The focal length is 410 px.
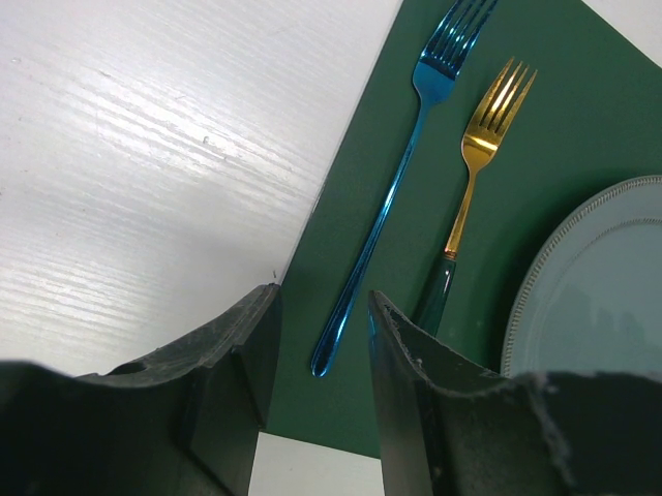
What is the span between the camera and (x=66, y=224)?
175mm

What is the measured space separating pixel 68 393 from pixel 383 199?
0.190 m

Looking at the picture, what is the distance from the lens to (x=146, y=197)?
0.183 metres

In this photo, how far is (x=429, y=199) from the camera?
0.225 metres

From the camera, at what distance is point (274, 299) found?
0.427 feet

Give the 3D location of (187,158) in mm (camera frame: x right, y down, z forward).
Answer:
(-68, -43, 186)

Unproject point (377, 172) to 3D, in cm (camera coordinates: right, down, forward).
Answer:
(2.2, -4.2, 21.4)

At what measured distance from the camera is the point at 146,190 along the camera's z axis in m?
0.182

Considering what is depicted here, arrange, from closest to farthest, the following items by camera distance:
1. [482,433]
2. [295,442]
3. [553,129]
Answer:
[482,433] < [295,442] < [553,129]

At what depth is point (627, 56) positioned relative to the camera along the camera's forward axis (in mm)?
254

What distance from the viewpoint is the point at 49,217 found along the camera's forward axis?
17.2cm

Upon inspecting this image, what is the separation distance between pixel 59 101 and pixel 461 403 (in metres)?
0.197

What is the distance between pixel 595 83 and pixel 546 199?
0.260 ft

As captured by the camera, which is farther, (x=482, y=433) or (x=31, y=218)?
(x=31, y=218)

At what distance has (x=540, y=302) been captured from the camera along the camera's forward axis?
240mm

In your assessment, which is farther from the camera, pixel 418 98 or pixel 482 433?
pixel 418 98

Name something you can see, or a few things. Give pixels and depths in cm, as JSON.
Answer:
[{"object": "gold fork", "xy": [462, 207], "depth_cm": 22.7}, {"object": "blue fork", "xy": [393, 190], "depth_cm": 21.2}]

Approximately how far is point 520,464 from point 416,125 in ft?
0.652
